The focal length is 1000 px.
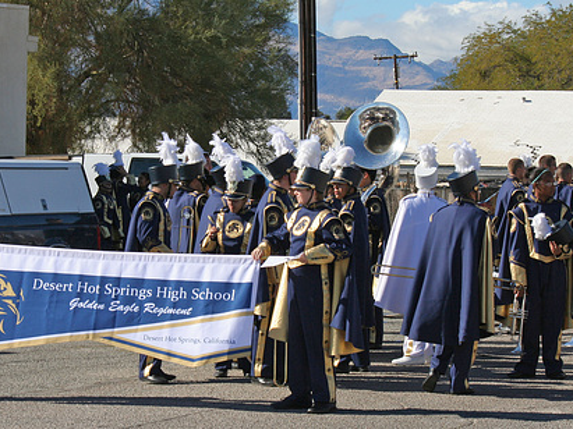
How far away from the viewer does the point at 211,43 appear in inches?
1133

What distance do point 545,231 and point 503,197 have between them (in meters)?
2.63

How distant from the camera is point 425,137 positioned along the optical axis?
110ft

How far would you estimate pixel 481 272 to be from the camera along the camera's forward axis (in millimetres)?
8481

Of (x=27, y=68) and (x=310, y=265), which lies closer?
(x=310, y=265)

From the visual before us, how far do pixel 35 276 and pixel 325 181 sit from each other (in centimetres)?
259

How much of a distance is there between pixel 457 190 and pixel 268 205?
1.67 meters

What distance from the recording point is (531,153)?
30.1 m

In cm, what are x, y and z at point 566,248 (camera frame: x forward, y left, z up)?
(949, -266, -32)

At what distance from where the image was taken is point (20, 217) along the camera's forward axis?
13023 mm

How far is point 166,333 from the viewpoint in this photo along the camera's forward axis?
8.28 meters

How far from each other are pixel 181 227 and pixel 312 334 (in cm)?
362

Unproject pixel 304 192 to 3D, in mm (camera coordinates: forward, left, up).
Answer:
(7785, -141, 168)

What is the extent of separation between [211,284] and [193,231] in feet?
8.83

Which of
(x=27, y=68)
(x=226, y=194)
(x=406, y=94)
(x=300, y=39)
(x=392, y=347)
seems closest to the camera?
(x=226, y=194)

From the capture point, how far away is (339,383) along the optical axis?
9.30 meters

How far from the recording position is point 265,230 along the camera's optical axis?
8.82 meters

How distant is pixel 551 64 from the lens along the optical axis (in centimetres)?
5313

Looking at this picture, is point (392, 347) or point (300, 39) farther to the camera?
point (300, 39)

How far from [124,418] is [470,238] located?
10.6 feet

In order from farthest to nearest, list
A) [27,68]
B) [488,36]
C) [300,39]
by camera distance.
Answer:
[488,36] → [27,68] → [300,39]

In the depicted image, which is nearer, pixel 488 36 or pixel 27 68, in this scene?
pixel 27 68

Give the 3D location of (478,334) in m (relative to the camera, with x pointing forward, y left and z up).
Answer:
(8.43, -1.62, -1.02)
